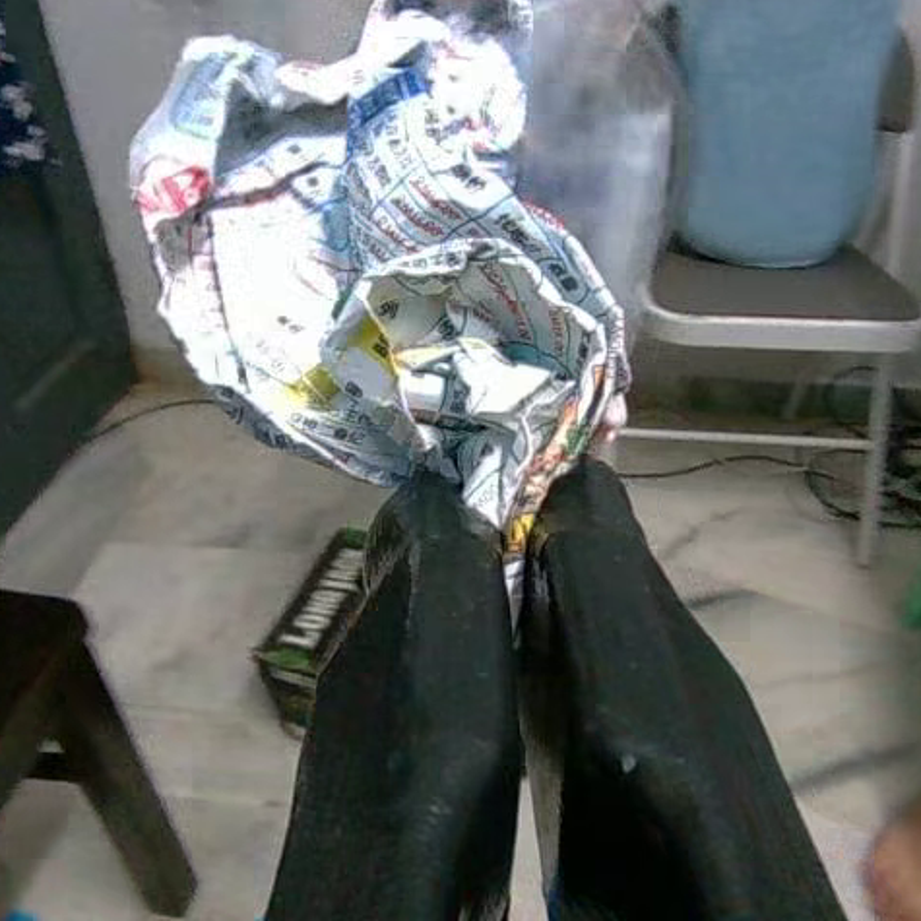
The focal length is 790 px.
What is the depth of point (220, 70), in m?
0.106
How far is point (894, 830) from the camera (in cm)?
82.6
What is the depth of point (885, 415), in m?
1.088
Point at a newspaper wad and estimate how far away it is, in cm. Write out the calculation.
Pixel: (394, 318)
Edge pixels: (190, 364), (580, 247)
Apparent span = sqrt((580 - 190)**2 + (364 - 247)**2) = 407 px
True span ~ 4.9 cm
Distance from the camera = focal length * true span / apparent span = 790 * 4.9 / 407 = 9.5 cm
